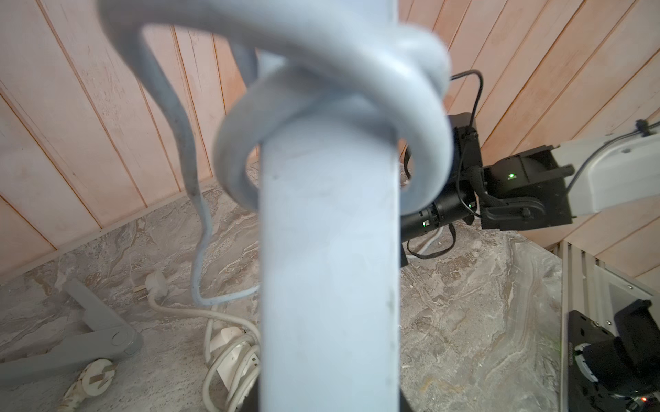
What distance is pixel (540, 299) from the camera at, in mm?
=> 458 millimeters
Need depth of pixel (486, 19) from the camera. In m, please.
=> 0.495 meters
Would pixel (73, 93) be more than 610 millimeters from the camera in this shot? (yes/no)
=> no
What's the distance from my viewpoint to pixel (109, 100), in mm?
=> 336 millimeters
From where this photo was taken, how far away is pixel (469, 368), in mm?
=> 353 millimeters
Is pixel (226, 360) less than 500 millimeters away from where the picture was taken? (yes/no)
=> yes
